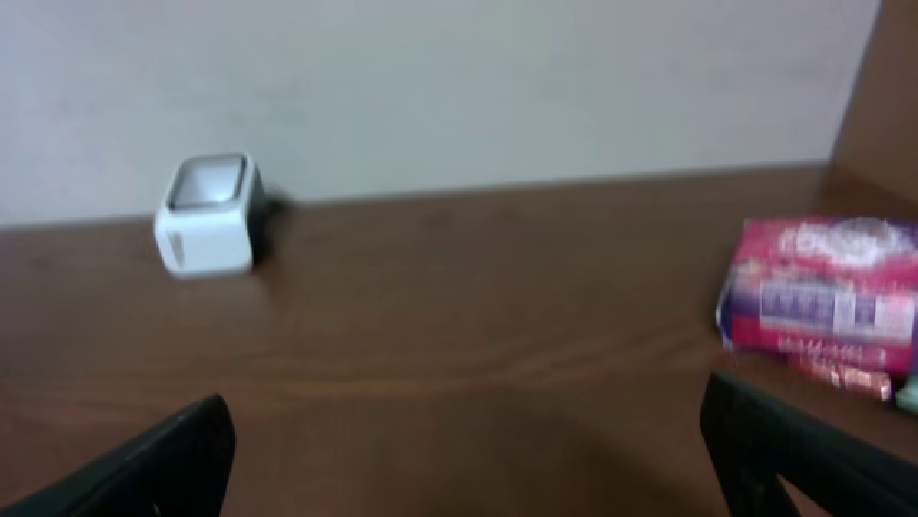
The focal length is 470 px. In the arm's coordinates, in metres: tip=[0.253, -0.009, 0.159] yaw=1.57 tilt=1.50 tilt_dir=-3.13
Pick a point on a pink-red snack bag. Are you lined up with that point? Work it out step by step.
Pink-red snack bag: pixel (821, 289)
Going straight down, the gripper lands: below the picture
Offset right in the picture ≈ 0.229 m
Offset up in the picture ≈ 0.187 m
Picture right, in the arm's axes = (cos(yaw), sin(yaw)) = (cos(1.57), sin(1.57)) = (0.001, 1.000)
Picture up, in the arm's axes = (-sin(yaw), cos(yaw)) = (-1.000, 0.001)
Move = offset right × picture right + offset up × picture up = 0.229 × (0.001, 1.000) + 0.187 × (-1.000, 0.001) = (-0.187, 0.229) m
New position = tip + move = (0.253, -0.009) + (-0.187, 0.229) = (0.066, 0.220) m
Length of the move = √((-0.187)² + 0.229²) = 0.296 m
Lined up (within 0.02 m)? 0.296 ≥ 0.02, so no
